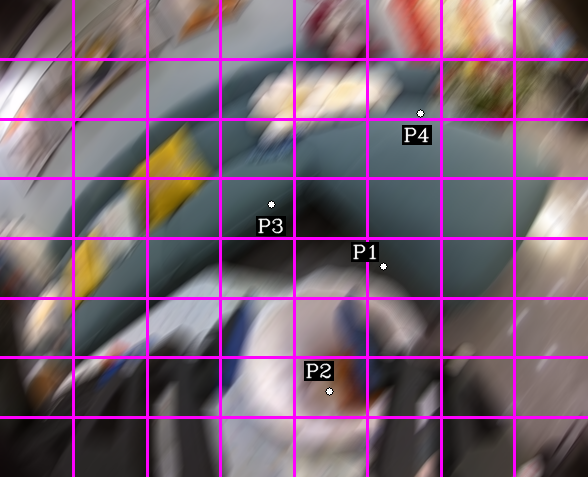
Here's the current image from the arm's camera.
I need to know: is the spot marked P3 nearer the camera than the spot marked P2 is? No.
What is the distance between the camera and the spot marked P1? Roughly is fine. Estimated at 88 centimetres.
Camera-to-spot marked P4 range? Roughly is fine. I'd say 76 centimetres.
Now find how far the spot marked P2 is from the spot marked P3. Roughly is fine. I'd say 72 centimetres.
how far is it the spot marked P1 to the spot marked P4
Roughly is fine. Looks like 70 centimetres.
